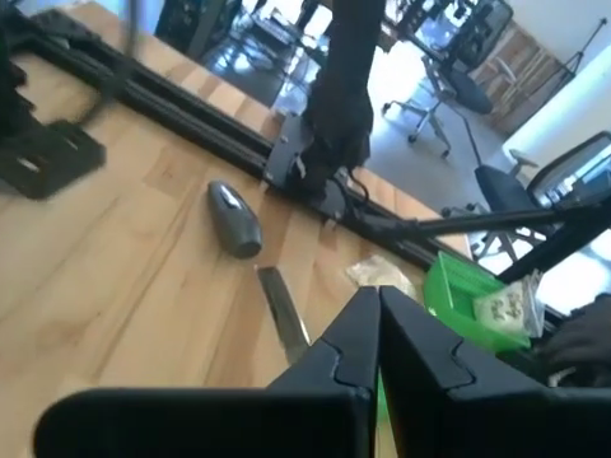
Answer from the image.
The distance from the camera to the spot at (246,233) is 17.4in.
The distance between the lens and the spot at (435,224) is 23.2in.
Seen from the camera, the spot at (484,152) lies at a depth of 155.8in.
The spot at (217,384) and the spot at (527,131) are 188.7in apart.
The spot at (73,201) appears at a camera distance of 16.1in.
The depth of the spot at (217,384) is 14.3in.
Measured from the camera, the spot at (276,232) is 20.7in away.
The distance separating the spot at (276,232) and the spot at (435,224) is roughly 9.2in.
